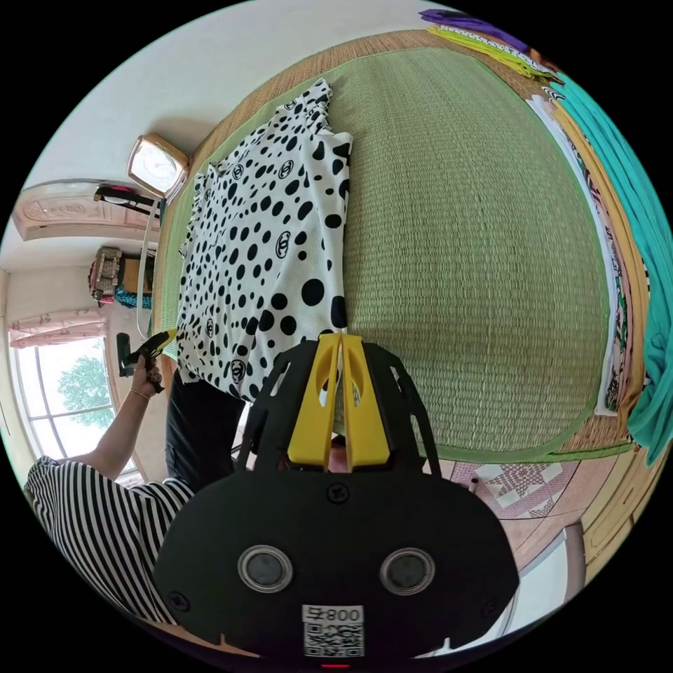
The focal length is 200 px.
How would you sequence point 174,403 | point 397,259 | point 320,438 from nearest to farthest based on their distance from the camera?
point 320,438
point 397,259
point 174,403

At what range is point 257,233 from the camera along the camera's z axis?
0.807 ft

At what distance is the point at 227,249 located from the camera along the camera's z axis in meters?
0.285

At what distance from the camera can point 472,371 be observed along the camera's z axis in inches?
5.02

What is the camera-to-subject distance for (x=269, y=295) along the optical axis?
8.47 inches

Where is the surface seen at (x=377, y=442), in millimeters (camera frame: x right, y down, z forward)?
(15, 36, 64)

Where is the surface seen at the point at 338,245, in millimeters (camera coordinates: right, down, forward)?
(3, -90, 172)

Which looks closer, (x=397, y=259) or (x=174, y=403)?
(x=397, y=259)

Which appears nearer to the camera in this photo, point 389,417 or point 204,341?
point 389,417

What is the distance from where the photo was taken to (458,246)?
0.126 metres

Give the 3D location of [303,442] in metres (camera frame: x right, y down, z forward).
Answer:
(-0.011, 0.035, 0.063)

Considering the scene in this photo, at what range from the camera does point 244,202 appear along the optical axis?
0.265m

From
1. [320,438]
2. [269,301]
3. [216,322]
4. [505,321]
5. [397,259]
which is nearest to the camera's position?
[320,438]

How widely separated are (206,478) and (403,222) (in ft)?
1.869

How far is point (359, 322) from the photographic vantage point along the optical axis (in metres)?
0.173

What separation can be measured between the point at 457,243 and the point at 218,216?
0.420 metres

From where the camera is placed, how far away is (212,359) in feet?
1.015

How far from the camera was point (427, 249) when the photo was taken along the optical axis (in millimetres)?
139

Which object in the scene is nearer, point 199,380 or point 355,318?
point 355,318

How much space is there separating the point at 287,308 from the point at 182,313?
36.9 cm

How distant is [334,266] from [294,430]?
5.87 inches

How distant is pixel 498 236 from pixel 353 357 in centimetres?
14.8

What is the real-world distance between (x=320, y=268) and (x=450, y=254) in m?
0.122
